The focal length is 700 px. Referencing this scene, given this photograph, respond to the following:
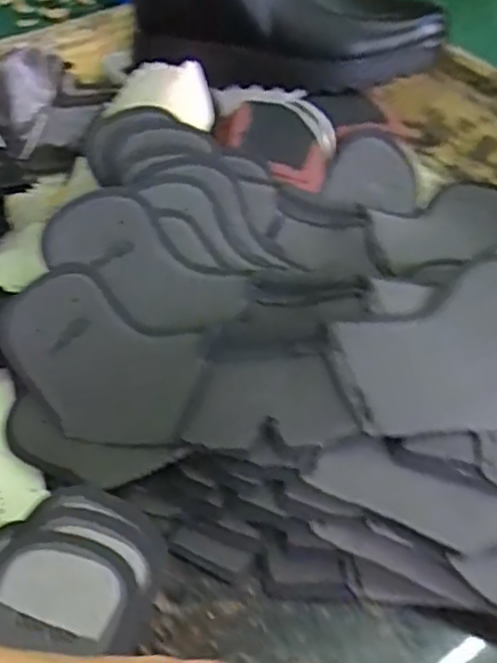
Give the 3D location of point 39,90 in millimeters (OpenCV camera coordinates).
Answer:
(-171, -194, 583)

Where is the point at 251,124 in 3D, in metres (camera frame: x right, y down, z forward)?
(0.001, -0.156, 0.554)

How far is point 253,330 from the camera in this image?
0.397m

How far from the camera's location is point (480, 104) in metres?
0.600

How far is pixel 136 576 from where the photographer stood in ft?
1.106

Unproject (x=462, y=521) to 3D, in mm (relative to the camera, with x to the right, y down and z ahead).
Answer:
(100, 90, 329)

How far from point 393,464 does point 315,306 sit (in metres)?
0.104

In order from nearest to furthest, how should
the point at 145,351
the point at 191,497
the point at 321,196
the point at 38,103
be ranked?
the point at 191,497 < the point at 145,351 < the point at 321,196 < the point at 38,103

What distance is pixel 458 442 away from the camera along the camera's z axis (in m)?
0.348

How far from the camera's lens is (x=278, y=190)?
512 millimetres

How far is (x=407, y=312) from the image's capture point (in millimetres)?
393

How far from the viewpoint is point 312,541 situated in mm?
345

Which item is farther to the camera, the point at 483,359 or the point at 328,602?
the point at 483,359

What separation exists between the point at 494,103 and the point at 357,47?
119mm

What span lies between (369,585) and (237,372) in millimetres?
129

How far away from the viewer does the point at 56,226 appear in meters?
0.460

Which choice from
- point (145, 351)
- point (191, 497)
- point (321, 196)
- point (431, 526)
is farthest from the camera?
point (321, 196)

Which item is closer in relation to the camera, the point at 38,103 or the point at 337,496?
the point at 337,496

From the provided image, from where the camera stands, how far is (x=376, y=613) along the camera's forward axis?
0.336 meters

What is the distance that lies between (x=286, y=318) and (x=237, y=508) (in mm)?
112

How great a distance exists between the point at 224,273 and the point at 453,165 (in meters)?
0.307

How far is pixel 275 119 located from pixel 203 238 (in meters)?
0.144

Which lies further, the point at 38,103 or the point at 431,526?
the point at 38,103
